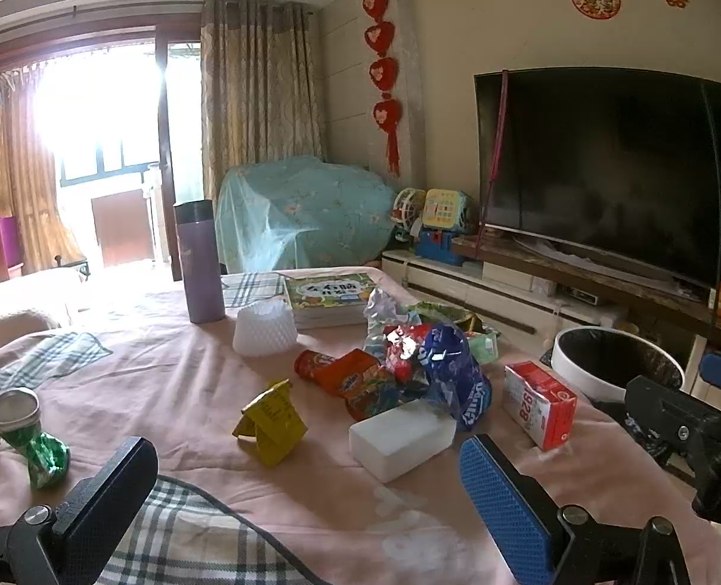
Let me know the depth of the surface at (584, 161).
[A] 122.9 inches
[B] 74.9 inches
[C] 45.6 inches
[C]
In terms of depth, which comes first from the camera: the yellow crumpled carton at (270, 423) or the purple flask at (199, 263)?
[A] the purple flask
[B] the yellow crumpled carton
[B]
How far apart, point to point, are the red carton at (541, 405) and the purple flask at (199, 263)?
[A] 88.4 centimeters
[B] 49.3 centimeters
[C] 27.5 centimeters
[B]
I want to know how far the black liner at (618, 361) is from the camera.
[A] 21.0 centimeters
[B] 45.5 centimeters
[B]
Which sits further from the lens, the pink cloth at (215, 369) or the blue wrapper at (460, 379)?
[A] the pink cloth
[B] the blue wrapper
[A]
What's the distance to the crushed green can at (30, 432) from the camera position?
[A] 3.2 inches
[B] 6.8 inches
[B]
